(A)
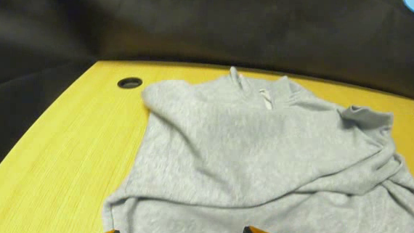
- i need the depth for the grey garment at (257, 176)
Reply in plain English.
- Along the camera's viewing axis, the grey garment at (257, 176) is 24.6 cm out.
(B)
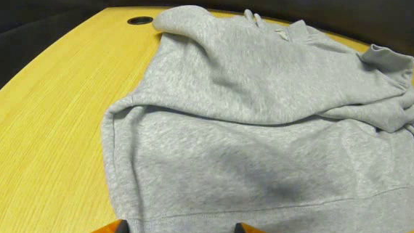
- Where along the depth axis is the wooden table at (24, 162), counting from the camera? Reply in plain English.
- Along the camera's viewing axis, the wooden table at (24, 162) is 16.1 cm out.
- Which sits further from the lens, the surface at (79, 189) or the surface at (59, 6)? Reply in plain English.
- Between the surface at (79, 189) and the surface at (59, 6), the one that lies farther from the camera is the surface at (59, 6).
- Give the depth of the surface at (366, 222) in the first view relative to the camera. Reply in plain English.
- Seen from the camera, the surface at (366, 222) in the first view lies at a depth of 19.9 cm.
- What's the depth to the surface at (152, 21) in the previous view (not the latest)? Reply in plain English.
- The z-distance from the camera to the surface at (152, 21) in the previous view (not the latest) is 47.8 cm.
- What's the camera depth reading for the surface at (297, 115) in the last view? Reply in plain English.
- The range from the camera to the surface at (297, 115) in the last view is 20.8 cm.
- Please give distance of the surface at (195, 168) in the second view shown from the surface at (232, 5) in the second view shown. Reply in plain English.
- In the real scene, the surface at (195, 168) in the second view shown and the surface at (232, 5) in the second view shown are separated by 48.0 cm, point to point.
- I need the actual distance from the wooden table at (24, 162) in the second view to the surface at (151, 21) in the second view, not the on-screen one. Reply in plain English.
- The straight-line distance between the wooden table at (24, 162) in the second view and the surface at (151, 21) in the second view is 37.7 cm.
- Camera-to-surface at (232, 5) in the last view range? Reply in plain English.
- The surface at (232, 5) in the last view is at a depth of 49.4 cm.
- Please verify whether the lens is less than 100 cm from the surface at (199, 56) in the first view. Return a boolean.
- True
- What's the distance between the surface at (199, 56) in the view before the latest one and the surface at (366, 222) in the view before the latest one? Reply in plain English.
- As the crow flies, the surface at (199, 56) in the view before the latest one to the surface at (366, 222) in the view before the latest one is 50.4 cm.
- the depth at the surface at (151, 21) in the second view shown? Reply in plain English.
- Measured from the camera, the surface at (151, 21) in the second view shown is 42.4 cm away.
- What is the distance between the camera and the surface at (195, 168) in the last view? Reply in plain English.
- Relative to the camera, the surface at (195, 168) in the last view sits at a depth of 16.6 cm.
